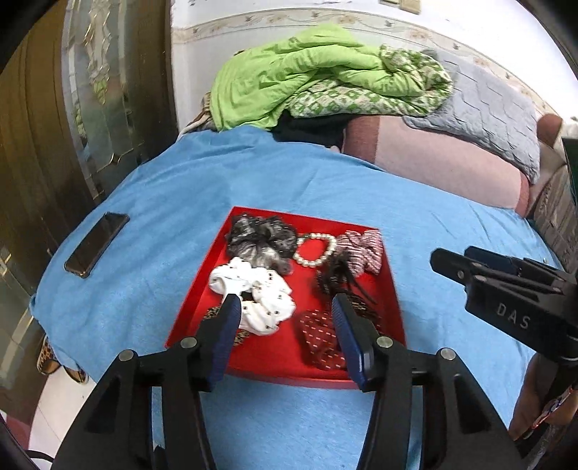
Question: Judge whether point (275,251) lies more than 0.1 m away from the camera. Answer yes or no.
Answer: yes

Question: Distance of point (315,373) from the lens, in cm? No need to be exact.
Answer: 19 cm

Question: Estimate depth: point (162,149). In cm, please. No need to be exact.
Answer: 92 cm

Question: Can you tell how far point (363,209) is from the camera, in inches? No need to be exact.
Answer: 17 in

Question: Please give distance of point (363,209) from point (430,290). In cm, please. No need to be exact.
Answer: 21 cm

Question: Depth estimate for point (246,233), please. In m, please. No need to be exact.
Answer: 0.27 m

